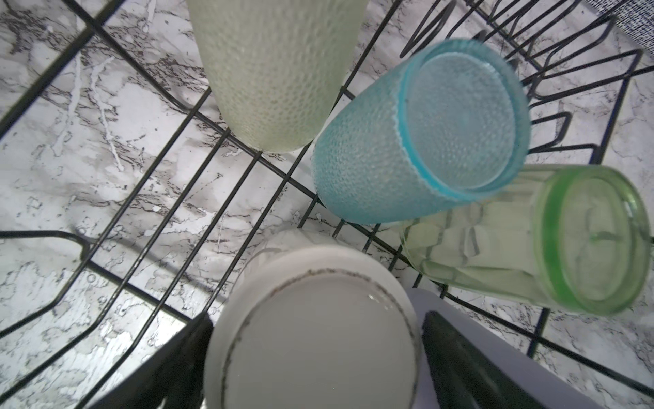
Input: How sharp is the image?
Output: Somewhat soft and grainy
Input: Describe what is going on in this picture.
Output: Several cups in different colours sit in a black wire rack on a marble-patterned surface. A white, round-based object is between the dark fingers of a gripper in the foreground.
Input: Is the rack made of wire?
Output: Yes, it is
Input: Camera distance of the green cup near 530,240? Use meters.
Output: 0.095 meters
